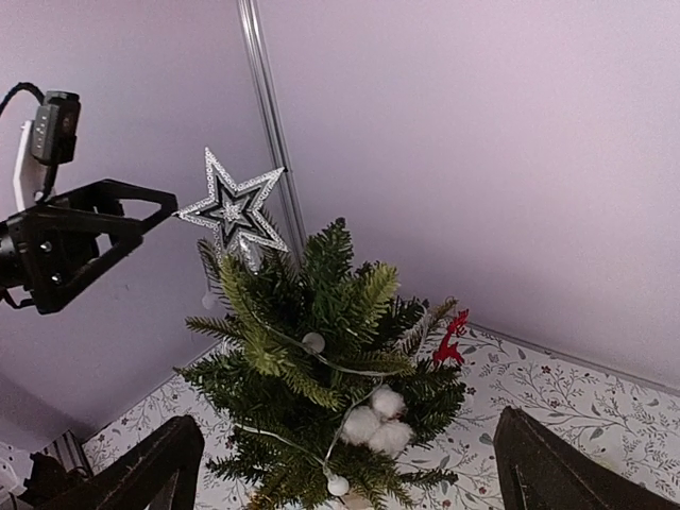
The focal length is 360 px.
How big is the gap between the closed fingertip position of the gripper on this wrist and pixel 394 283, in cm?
11.6

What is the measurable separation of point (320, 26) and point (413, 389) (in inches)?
24.87

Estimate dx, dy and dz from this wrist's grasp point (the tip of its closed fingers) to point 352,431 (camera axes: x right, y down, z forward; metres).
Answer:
(0.006, 0.080, 0.153)

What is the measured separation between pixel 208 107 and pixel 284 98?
16.9cm

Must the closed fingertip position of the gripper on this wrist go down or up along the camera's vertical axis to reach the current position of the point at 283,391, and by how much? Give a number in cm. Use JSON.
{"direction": "down", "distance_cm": 4.5}

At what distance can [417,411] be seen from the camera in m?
0.276

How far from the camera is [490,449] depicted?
1.478 ft

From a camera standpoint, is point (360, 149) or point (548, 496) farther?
point (360, 149)

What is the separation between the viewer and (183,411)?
1.962ft

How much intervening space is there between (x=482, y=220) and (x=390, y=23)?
0.365m

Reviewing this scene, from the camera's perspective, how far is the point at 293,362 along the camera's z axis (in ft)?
0.633

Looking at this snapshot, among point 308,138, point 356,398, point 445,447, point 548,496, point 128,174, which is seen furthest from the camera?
point 308,138

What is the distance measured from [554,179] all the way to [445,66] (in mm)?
236

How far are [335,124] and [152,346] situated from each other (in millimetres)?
611

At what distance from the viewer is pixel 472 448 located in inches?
18.09

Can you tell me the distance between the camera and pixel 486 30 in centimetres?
42.0

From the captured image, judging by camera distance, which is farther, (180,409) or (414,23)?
(180,409)

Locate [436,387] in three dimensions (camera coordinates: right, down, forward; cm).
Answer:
(7.9, 11.3, 28.4)

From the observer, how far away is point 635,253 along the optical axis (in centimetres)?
41.8

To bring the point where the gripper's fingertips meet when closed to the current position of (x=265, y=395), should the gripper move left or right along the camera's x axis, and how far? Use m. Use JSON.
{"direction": "left", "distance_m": 0.056}

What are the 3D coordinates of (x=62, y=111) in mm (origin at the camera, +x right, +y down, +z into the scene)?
(-197, -100, 188)

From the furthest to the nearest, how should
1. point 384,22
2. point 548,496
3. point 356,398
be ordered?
point 384,22, point 356,398, point 548,496

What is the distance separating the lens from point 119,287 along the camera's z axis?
2.040ft

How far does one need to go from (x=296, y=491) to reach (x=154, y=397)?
567mm

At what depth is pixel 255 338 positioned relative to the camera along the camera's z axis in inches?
7.60

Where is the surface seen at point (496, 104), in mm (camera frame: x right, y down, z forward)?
(228, -219, 471)
